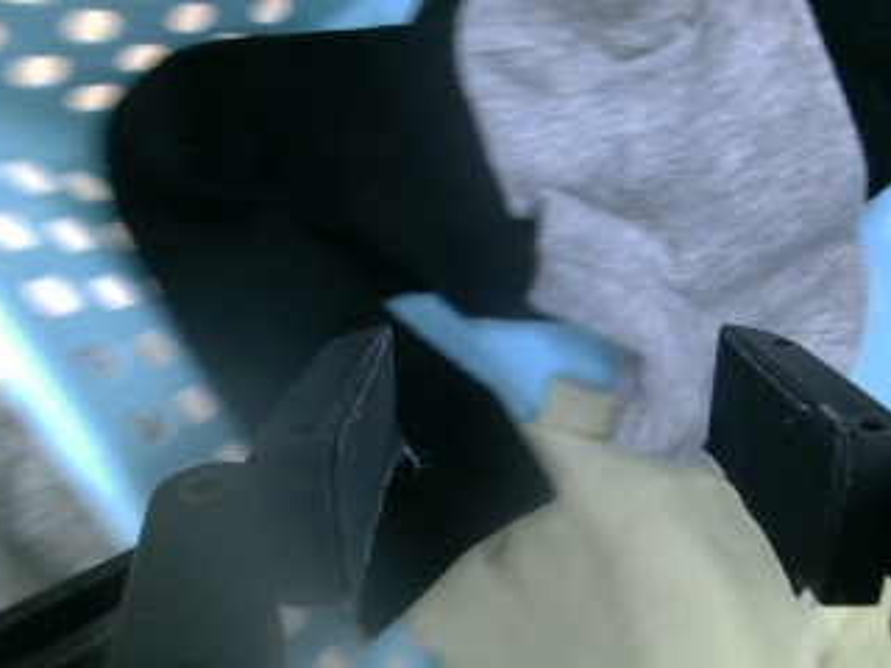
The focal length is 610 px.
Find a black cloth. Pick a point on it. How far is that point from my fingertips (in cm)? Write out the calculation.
Where the fingertips would meet: at (547, 380), depth ≈ 11.2 cm
Black cloth: at (310, 201), depth ≈ 16.6 cm
Ahead = object depth - fingertip depth = 16.6 - 11.2 = 5.4 cm
Right of the fingertips ≈ -6.1 cm
Down from the fingertips ≈ -4.5 cm
Straight-line distance = √(ahead² + right² + down²) = √(5.4² + (-6.1)² + (-4.5)²) = 9.3 cm
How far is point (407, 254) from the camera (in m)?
0.166
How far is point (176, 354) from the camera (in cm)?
13.2
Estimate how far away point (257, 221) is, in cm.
15.8
